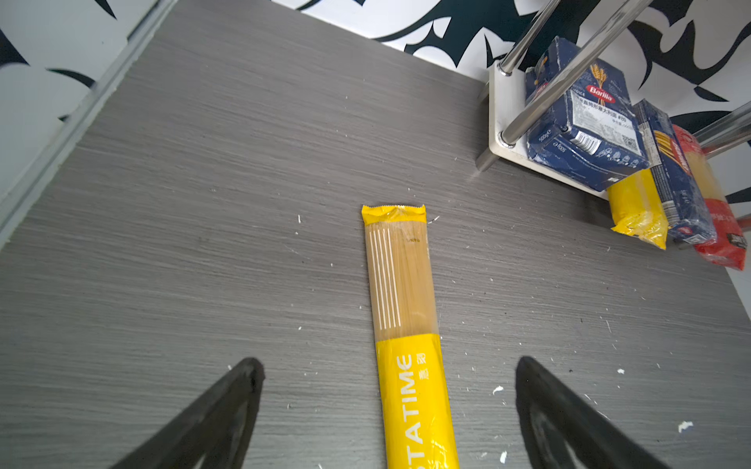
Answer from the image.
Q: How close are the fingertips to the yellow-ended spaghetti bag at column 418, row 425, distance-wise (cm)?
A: Approximately 20 centimeters
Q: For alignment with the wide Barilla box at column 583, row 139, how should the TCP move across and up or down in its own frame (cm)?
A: 26 centimeters to the right, 3 centimeters up
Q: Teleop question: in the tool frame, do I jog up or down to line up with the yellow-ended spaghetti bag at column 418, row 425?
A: Down
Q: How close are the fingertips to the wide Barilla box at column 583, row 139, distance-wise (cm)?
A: Approximately 39 centimeters
